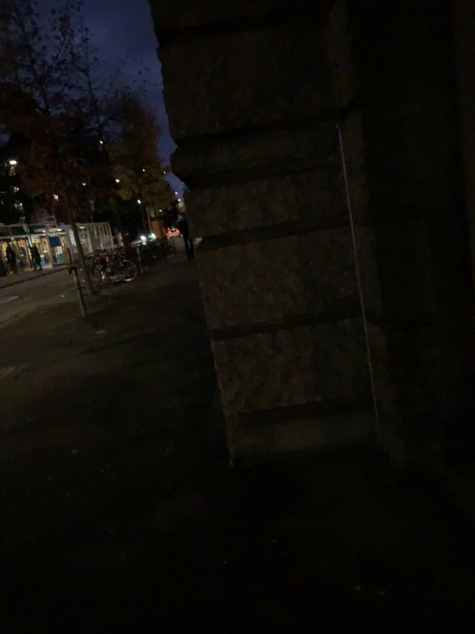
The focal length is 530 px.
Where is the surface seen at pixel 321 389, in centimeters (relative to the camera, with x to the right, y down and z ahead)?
(48, 44, 298)

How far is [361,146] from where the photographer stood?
2344 millimetres

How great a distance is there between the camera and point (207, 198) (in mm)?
2756

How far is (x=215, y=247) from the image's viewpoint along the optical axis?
2.80 meters

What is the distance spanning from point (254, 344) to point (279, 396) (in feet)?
1.09

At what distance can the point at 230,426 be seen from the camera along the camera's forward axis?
9.94 feet

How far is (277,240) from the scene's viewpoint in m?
2.80

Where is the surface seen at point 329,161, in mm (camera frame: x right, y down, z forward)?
(479, -770, 2734)

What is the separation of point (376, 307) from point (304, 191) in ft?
2.34

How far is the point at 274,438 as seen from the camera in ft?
9.93

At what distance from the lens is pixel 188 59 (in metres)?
2.65

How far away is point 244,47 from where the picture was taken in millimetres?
2637

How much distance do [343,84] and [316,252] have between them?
0.85m

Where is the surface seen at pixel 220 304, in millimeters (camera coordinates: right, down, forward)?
(-87, -29, 2854)

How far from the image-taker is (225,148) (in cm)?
271
